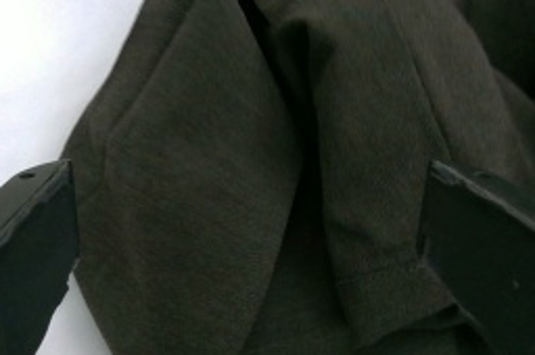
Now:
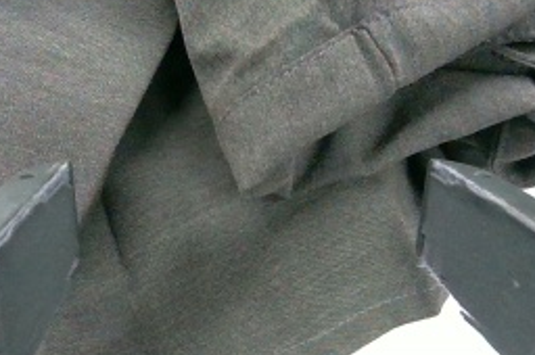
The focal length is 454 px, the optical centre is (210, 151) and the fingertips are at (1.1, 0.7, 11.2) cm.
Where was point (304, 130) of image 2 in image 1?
[414, 313]
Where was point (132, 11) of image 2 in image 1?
[275, 148]
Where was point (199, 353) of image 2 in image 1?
out of view
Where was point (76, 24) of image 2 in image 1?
[237, 160]
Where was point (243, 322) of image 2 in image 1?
out of view
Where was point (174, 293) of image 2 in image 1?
out of view
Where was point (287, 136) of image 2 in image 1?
[401, 315]
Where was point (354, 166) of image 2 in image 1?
[432, 321]
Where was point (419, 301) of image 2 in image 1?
out of view
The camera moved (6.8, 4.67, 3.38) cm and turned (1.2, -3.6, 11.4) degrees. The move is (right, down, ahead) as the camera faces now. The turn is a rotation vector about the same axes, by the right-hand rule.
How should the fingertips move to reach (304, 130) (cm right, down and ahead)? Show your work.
Same point in image 1: (414, 313)
Lens distortion: small
With the camera's turn undone = (414, 313) rotated by (-1.2, 3.6, -11.4) degrees = (481, 281)
Disparity in x = 481 - 304 = 177 px
Pixels from centre = 481 - 210 = 271 px
Depth = (focal length × move right - pixels from centre × move ahead) / disparity = (454 × 6.8 - 271 × 3.38) / 177 = (3087.2 - 915.98) / 177 = 2171.22 / 177 = 12.3 cm
Right of the camera = (x - centre x) × depth / focal length = (304 - 210) × 12.3 / 454 = 2.5 cm
Down from the camera = (y - centre y) × depth / focal length = (130 - 151) × 12.3 / 454 = -0.6 cm
From the fingertips = (right, down, depth) - fingertips = (2.5, -0.6, 12.3) - (1.1, 0.7, 11.2) = (1.4, -1.3, 1.1) cm
Would closing now pinch that exact spot? maybe
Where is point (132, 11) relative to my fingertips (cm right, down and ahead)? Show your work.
Same point in image 1: (275, 148)
Lens distortion: small
With the camera's turn undone = (275, 148) rotated by (-1.2, 3.6, -11.4) degrees = (303, 142)
Disparity in x = 303 - 132 = 171 px
Pixels from centre = 303 - 210 = 93 px
Depth = (focal length × move right - pixels from centre × move ahead) / disparity = (454 × 6.8 - 93 × 3.38) / 171 = (3087.2 - 314.34) / 171 = 2772.86 / 171 = 16.2 cm
Right of the camera = (x - centre x) × depth / focal length = (132 - 210) × 16.2 / 454 = -2.8 cm
Down from the camera = (y - centre y) × depth / focal length = (11 - 151) × 16.2 / 454 = -5.0 cm
From the fingertips = (right, down, depth) - fingertips = (-2.8, -5.0, 16.2) - (1.1, 0.7, 11.2) = (-3.9, -5.7, 5.0) cm
Would closing now pinch that exact spot? no
